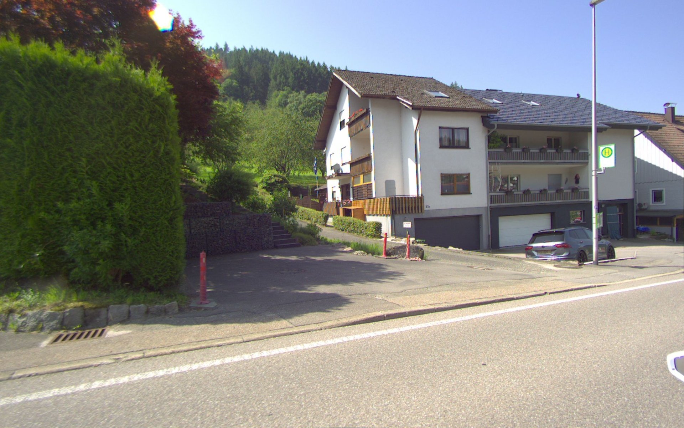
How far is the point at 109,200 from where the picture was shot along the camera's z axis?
526 cm

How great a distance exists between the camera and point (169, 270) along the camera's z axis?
226 inches

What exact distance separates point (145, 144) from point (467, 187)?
20.1 meters

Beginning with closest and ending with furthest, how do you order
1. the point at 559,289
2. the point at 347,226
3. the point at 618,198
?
the point at 559,289, the point at 347,226, the point at 618,198

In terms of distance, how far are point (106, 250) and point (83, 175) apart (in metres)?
1.11

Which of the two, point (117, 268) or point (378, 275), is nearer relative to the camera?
point (117, 268)

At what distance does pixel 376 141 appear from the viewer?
22.5m

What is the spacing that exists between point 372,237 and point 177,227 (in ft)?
45.4

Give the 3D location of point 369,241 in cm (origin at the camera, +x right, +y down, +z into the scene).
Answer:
(113, 110, 1583)

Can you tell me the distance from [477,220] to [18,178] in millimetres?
22377

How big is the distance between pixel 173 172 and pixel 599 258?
13.8 meters

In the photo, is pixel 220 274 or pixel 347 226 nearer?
pixel 220 274

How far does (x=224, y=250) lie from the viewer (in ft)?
40.3

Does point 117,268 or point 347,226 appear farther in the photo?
point 347,226

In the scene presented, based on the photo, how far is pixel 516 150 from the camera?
922 inches

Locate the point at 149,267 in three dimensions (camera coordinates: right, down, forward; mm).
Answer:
(-3124, 785, 5604)

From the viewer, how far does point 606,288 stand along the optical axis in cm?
752

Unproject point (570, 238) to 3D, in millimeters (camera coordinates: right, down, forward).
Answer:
(8370, 788, 12975)

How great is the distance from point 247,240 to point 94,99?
26.8 ft

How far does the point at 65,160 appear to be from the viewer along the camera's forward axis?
4.98m

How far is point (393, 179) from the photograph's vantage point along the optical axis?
75.0ft

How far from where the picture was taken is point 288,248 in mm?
12574

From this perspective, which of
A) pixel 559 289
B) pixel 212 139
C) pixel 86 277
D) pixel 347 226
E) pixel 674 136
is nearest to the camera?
pixel 86 277
